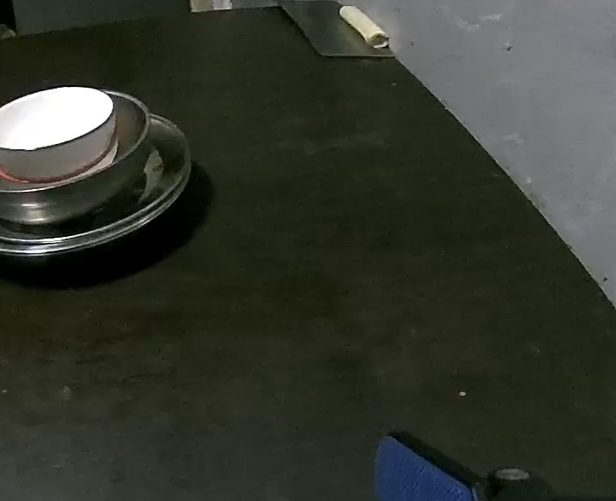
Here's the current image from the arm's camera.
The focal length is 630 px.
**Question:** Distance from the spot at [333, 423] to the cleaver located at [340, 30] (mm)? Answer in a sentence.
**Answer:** The spot at [333, 423] lies at a distance from the cleaver located at [340, 30] of about 514 mm.

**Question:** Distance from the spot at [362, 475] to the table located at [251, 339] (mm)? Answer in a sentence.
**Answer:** The spot at [362, 475] lies at a distance from the table located at [251, 339] of about 96 mm.

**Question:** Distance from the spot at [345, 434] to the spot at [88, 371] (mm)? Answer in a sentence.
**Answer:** The spot at [345, 434] lies at a distance from the spot at [88, 371] of about 132 mm.

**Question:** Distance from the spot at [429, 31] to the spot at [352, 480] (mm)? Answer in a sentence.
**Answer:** The spot at [429, 31] lies at a distance from the spot at [352, 480] of about 437 mm.

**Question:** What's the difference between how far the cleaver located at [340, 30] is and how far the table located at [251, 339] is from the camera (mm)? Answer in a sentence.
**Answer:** Subtracting the depth of the table located at [251, 339] from that of the cleaver located at [340, 30] gives 358 mm.

